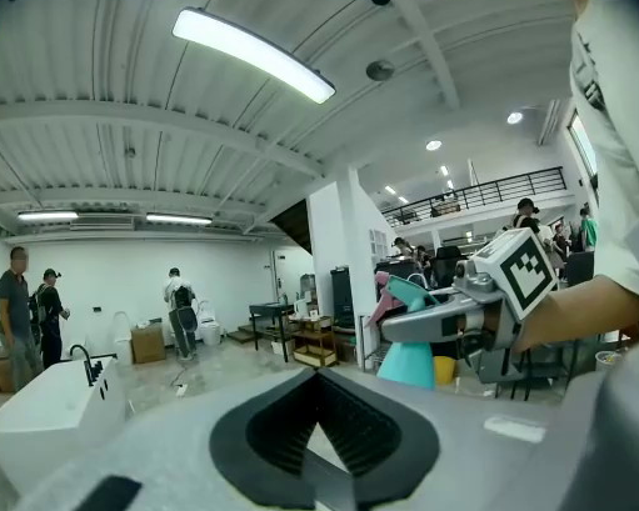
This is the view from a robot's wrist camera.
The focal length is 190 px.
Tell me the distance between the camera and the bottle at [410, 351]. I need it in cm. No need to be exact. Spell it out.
eighteen centimetres

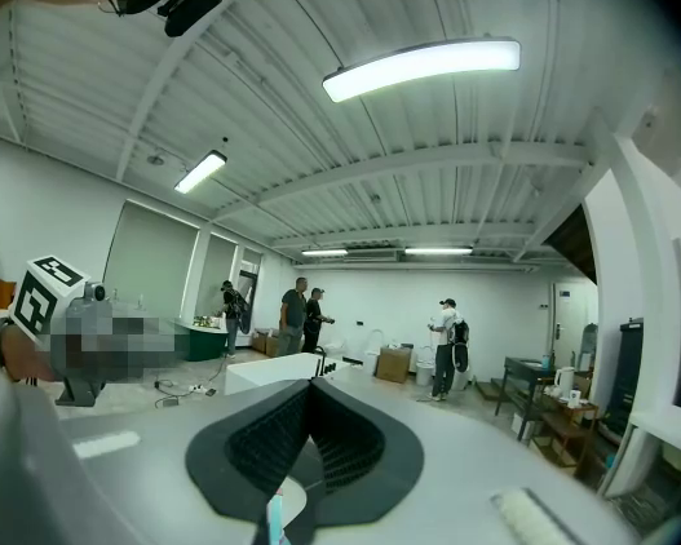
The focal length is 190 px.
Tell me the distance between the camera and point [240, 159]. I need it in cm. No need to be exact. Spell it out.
two hundred fourteen centimetres

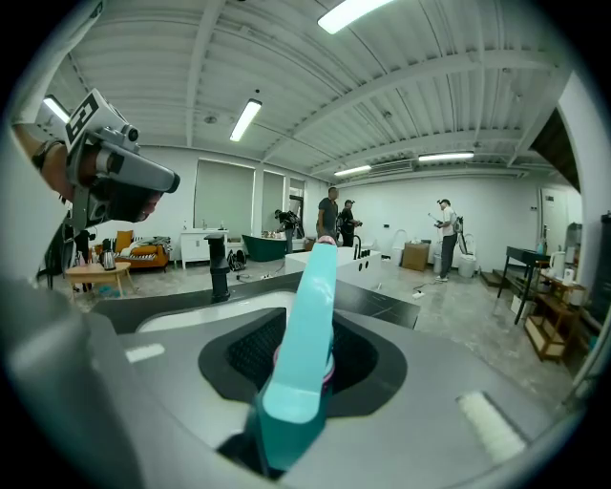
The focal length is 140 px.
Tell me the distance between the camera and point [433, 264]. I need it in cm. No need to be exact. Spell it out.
three hundred one centimetres

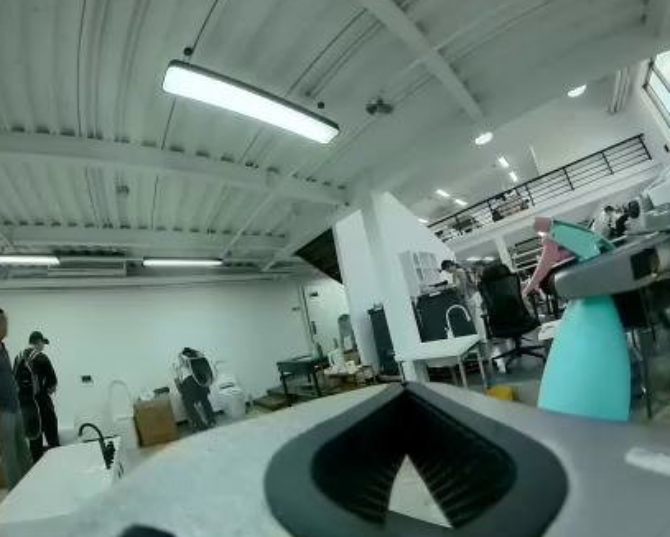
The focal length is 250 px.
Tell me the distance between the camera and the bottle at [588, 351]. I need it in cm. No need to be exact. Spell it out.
twelve centimetres

